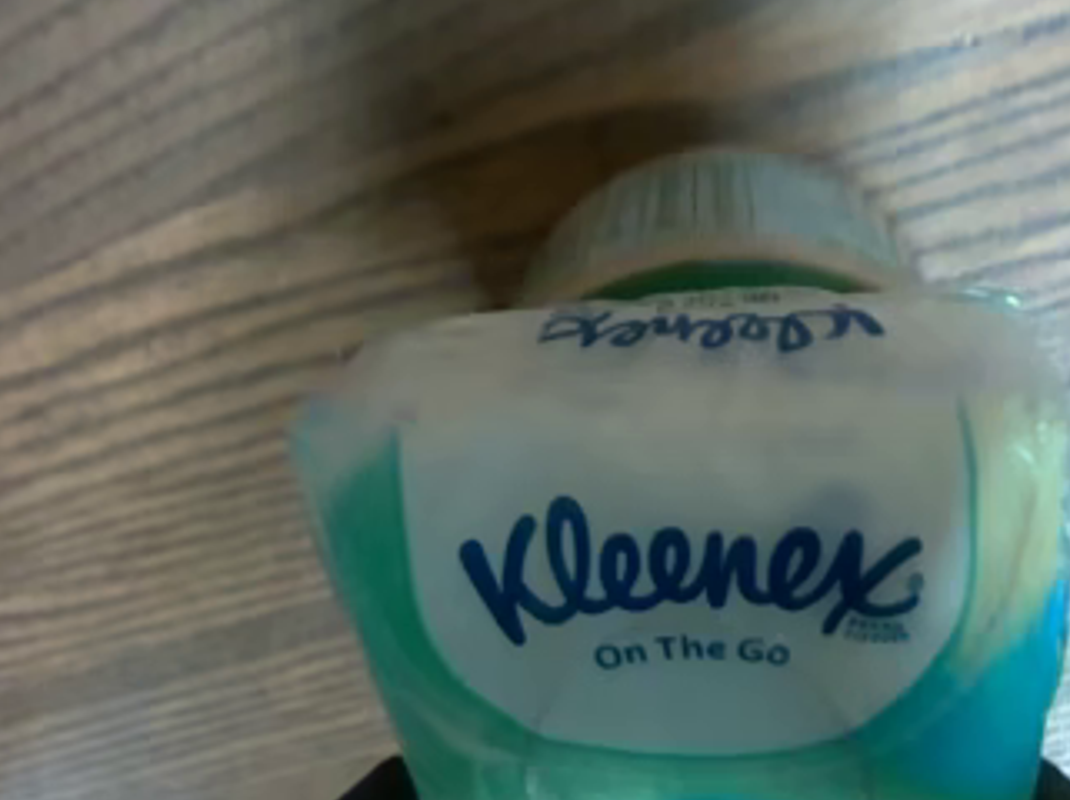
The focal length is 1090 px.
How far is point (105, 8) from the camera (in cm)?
15.9
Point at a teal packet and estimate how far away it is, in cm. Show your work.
Pixel: (695, 495)
Opposite edges: (342, 593), (1069, 588)
Size in pixels = √((1069 − 342)² + (593 − 588)²) = 727 px
Real size ≈ 4.8 cm
Distance from the camera = focal length × real size ÷ size in pixels = 1090 × 4.8 ÷ 727 = 7.2 cm
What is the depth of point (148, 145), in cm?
16.8
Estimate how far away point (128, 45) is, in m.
0.162
